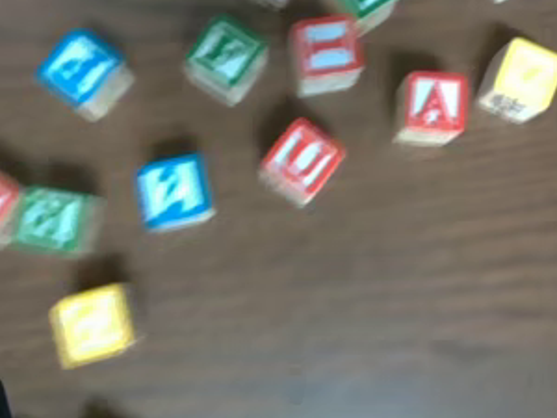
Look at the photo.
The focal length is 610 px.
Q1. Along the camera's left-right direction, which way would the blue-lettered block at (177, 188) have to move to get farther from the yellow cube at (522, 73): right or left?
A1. left

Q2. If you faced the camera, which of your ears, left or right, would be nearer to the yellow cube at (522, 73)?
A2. left

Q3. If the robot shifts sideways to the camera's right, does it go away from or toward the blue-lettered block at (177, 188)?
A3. away from

